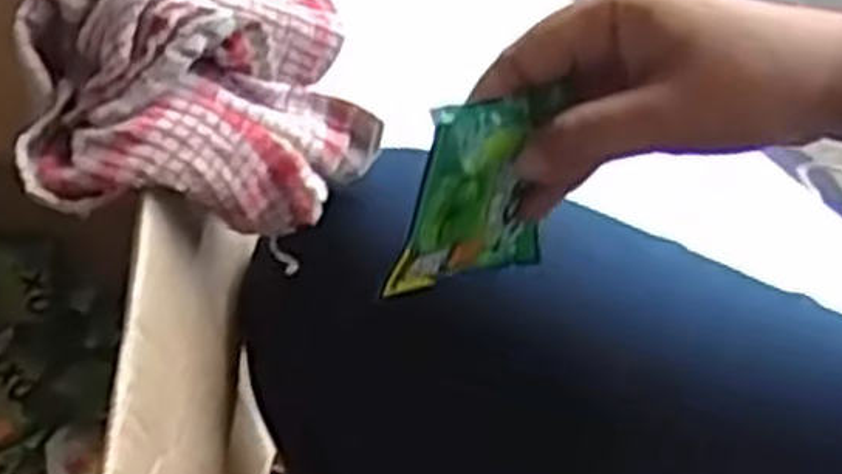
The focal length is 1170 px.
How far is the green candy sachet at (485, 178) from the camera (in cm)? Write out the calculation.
Opposite edges: (564, 86), (381, 297)
True span ≈ 9.9 cm
Span in pixels = √((564 - 381)² + (297 - 86)²) = 279 px
Distance from the camera = focal length · true span / span in pixels = 1170 · 9.9 / 279 = 41.5 cm
